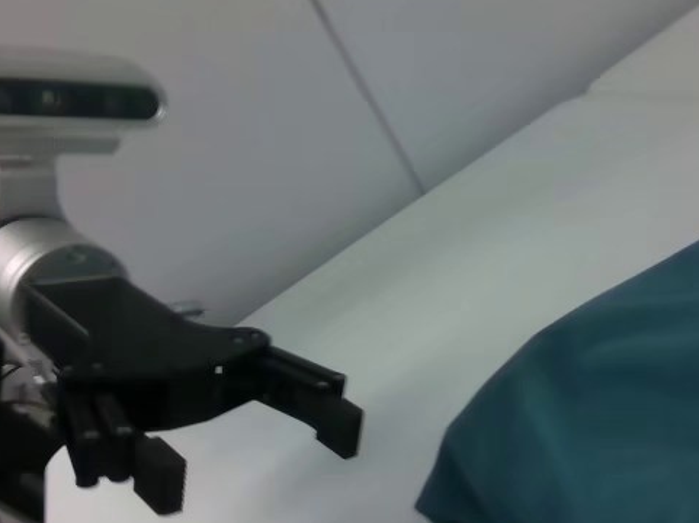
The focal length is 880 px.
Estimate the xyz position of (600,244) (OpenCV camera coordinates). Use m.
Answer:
(0.160, -0.011, 0.558)

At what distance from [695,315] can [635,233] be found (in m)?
0.125

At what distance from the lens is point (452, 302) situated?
60.0 cm

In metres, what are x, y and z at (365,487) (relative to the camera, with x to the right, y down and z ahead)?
(0.008, 0.120, 0.465)

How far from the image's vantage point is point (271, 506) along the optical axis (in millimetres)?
499

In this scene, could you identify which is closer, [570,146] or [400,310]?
[400,310]

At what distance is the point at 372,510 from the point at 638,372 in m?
0.149

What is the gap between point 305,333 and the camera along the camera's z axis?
27.36 inches

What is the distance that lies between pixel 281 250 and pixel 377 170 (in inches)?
4.69

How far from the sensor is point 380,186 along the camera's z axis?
2.780 feet

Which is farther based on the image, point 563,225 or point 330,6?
point 330,6

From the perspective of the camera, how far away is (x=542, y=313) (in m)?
0.525

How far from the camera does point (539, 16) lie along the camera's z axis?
83.9 cm

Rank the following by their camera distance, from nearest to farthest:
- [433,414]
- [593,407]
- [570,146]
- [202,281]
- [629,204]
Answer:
[593,407]
[433,414]
[629,204]
[570,146]
[202,281]

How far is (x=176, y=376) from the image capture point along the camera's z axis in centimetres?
33.4

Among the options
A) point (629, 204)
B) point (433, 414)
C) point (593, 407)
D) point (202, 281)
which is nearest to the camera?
point (593, 407)

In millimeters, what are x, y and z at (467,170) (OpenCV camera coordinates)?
(110, -85, 820)

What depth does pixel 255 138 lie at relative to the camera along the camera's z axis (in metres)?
0.804

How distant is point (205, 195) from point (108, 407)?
503 millimetres

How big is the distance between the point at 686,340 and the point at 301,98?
1.560 feet

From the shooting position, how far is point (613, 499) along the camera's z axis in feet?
1.166

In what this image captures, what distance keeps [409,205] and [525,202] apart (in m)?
0.167

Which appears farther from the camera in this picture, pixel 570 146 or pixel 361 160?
pixel 361 160
